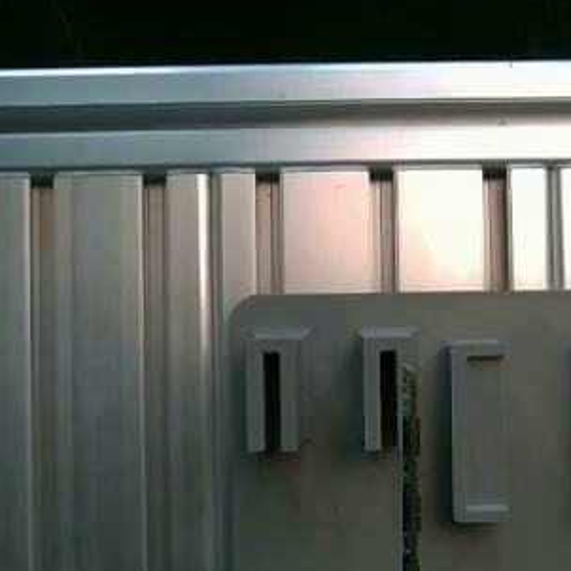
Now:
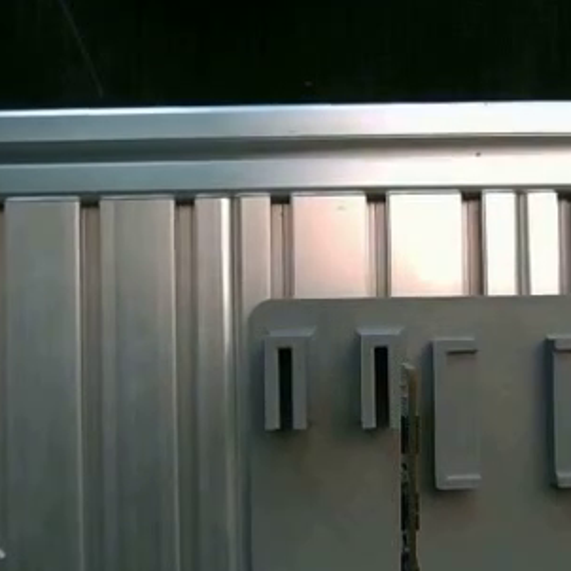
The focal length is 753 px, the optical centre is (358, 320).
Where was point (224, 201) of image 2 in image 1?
[201, 178]
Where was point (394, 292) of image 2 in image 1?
[402, 286]
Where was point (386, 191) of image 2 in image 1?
[394, 167]
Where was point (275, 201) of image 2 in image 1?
[261, 178]
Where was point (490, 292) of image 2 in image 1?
[516, 286]
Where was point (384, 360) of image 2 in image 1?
[392, 367]
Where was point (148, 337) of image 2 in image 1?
[111, 340]
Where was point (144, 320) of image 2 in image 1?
[106, 320]
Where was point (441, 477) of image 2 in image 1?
[460, 508]
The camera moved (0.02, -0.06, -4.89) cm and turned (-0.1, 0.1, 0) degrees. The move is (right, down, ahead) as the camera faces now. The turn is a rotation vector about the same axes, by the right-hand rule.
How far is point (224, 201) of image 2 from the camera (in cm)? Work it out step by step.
Match in image 1: (201, 178)
Lens distortion: small
Corrected for the turn = (201, 178) rotated by (0.1, -0.1, 0) degrees = (200, 177)
Disparity in x = 200 - 224 = -24 px
Pixels from centre = 200 - 358 = -158 px
Depth = (focal length * move right - pixels from centre * move ahead) / disparity = (753 * 0.02 - (-158) * (-4.89)) / (-24) = (15.06 - 772.62) / (-24) = -757.56 / (-24) = 31.6 cm
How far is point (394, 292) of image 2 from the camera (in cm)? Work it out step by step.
Match in image 1: (402, 286)
Lens distortion: small
Corrected for the turn = (402, 286) rotated by (0.1, -0.1, 0) degrees = (401, 285)
Disparity in x = 401 - 394 = 7 px, too small to triangulate
Depth: about 30.7 cm
